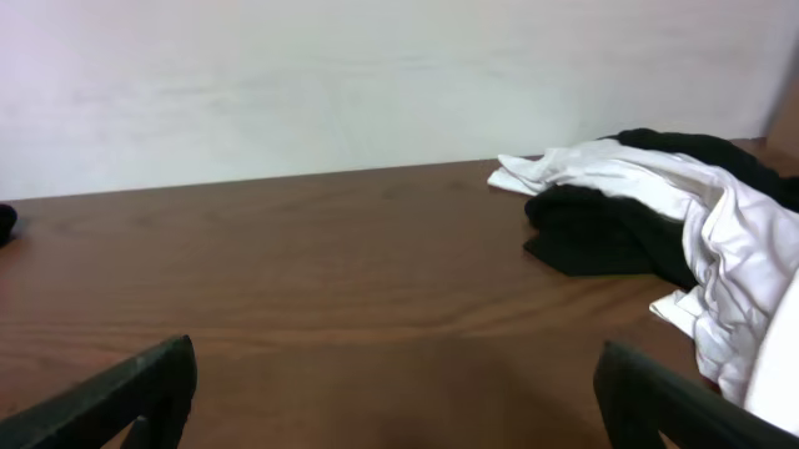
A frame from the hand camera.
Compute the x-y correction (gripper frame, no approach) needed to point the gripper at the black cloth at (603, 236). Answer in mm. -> 197 mm to the right, then 101 mm down.
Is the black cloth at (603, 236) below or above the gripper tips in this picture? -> Above.
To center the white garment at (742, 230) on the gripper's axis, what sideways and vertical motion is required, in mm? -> 264 mm to the right, then 62 mm down.
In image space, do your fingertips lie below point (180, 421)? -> No.
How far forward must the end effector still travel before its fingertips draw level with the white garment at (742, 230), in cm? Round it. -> 21 cm.
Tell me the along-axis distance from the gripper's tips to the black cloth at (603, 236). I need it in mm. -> 275 mm.
